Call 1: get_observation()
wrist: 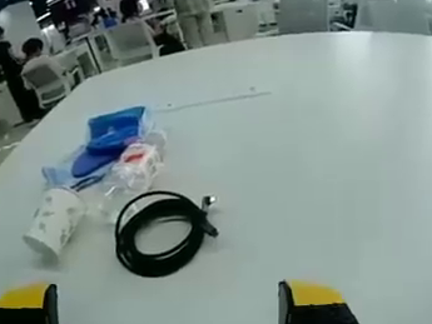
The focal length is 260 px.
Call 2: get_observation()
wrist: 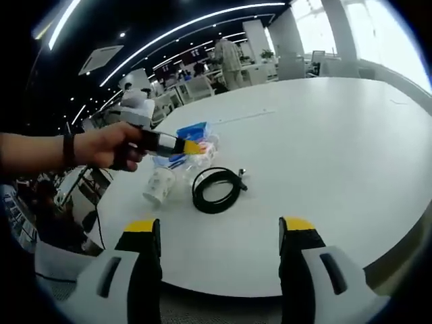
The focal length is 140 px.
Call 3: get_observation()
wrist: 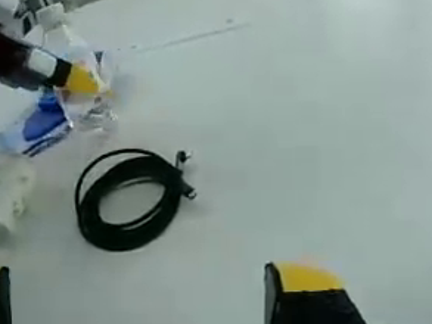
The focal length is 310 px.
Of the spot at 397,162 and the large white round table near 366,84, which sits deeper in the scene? In this photo, of the spot at 397,162 and the large white round table near 366,84, the more distant one is the large white round table near 366,84.
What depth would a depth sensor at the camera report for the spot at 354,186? The depth of the spot at 354,186 is 0.264 metres.
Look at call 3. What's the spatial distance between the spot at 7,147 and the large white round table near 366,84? The 3D distance between the spot at 7,147 and the large white round table near 366,84 comes to 0.512 metres.
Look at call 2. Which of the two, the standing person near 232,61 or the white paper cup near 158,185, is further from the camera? From the camera's viewpoint, the farther of the standing person near 232,61 and the white paper cup near 158,185 is the standing person.
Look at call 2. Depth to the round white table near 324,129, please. The camera sees the round white table near 324,129 at a depth of 0.336 metres.
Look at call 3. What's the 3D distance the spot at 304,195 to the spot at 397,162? Between the spot at 304,195 and the spot at 397,162, the distance is 0.104 metres.
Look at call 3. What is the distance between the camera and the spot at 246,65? In camera coordinates, the spot at 246,65 has a depth of 0.436 metres.
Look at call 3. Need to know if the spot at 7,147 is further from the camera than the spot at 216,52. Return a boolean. False
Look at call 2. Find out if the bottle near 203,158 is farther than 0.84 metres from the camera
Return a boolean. False
